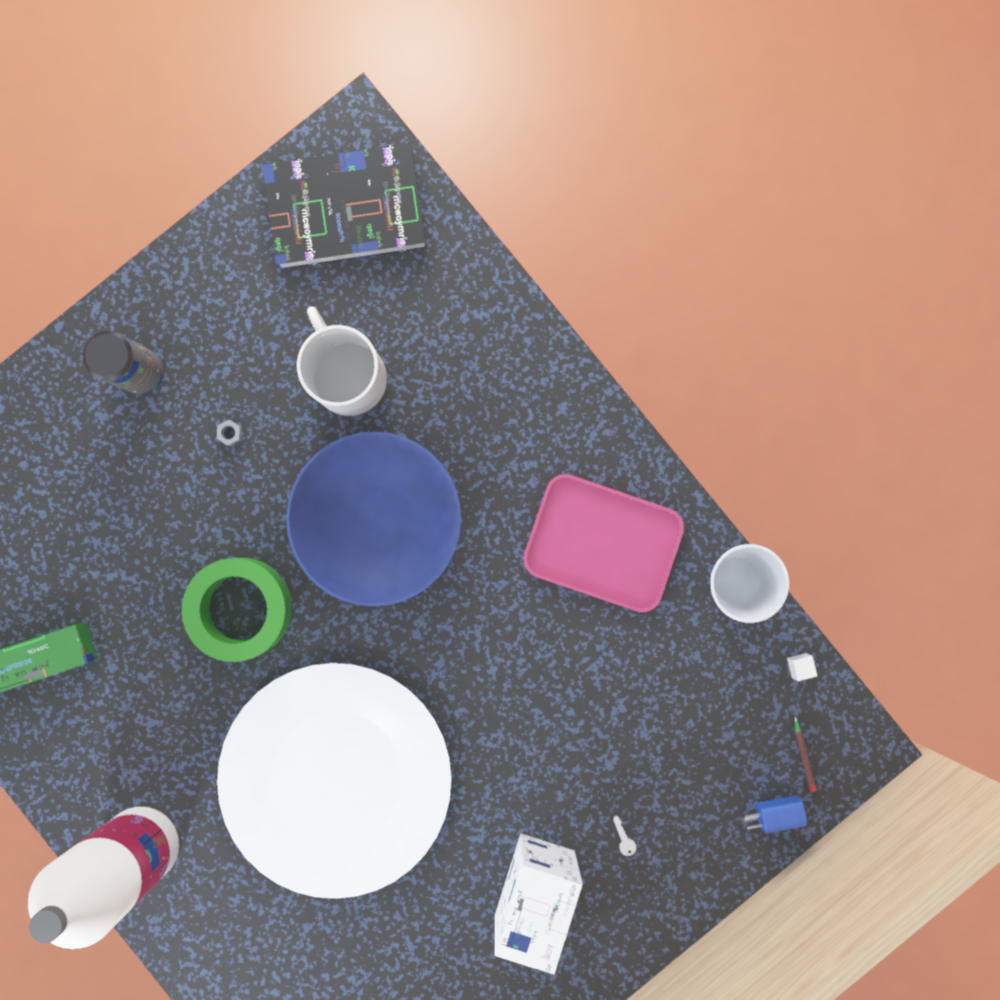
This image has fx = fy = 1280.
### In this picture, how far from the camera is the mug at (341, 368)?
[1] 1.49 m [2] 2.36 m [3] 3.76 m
1

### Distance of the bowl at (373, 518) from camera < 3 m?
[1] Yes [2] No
1

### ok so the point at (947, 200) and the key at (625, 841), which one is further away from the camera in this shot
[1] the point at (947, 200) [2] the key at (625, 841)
1

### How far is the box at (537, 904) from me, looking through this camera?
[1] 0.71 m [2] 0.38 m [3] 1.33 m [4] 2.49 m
3

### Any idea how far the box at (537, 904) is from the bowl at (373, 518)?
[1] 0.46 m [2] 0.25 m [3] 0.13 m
1

